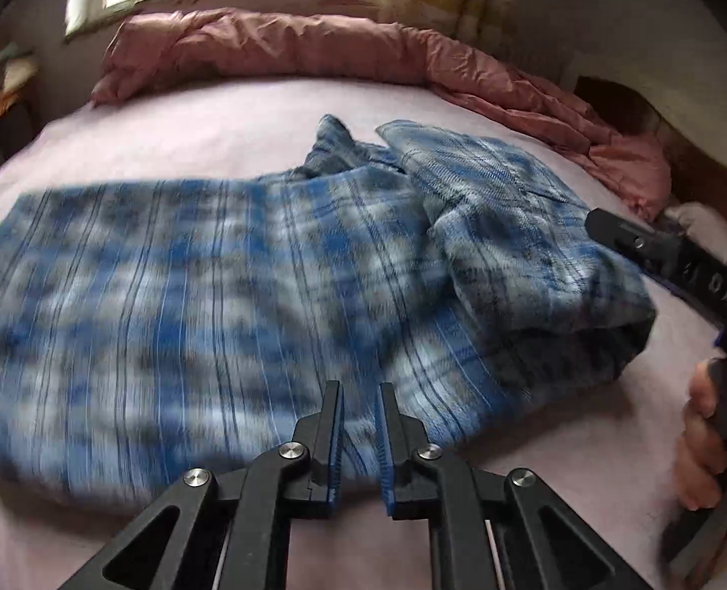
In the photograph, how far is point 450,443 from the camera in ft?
0.344

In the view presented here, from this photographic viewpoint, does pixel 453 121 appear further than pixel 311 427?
Yes

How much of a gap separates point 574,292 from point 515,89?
83.1 centimetres

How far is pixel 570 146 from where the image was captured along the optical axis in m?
0.617

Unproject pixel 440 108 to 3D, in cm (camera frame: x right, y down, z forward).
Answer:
(18.0, -43.3, 60.3)

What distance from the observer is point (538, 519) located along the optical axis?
4.5cm

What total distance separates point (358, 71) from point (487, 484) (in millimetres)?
917

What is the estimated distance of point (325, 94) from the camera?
51.3 cm

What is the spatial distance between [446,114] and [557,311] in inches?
23.64

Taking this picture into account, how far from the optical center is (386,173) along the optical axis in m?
0.192

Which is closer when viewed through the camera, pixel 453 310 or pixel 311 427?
pixel 311 427

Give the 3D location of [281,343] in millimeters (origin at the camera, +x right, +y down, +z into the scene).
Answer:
(-34, 20, 124)

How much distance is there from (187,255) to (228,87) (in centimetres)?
60.5

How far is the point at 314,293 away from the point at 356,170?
0.326 feet

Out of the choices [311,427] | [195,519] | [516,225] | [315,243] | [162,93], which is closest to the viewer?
[195,519]

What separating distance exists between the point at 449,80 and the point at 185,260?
0.878m

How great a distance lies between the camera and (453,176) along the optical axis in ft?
0.476

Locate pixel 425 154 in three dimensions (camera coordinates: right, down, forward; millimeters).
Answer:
(35, -80, 160)

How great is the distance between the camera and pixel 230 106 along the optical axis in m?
0.404

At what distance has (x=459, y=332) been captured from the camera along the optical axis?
128 mm

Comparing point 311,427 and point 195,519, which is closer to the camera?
point 195,519

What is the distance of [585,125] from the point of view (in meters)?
0.600

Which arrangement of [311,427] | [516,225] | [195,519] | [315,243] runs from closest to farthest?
[195,519] → [311,427] → [516,225] → [315,243]
